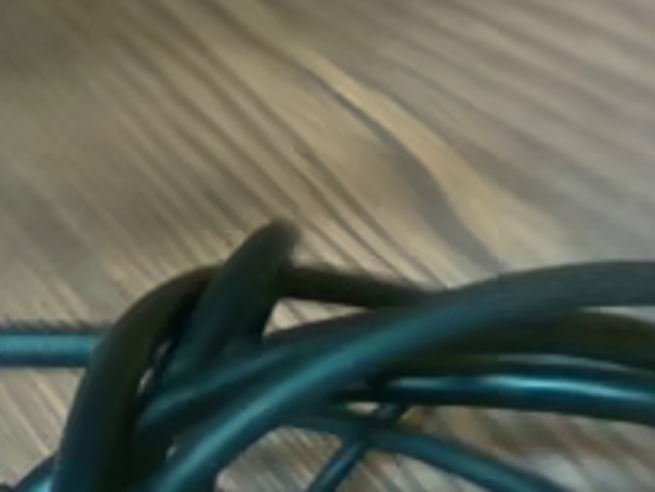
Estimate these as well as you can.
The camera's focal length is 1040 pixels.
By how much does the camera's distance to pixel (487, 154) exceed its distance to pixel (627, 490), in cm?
3.2 centimetres

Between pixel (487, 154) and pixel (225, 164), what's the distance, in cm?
6.0 centimetres

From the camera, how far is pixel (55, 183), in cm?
26.5 centimetres

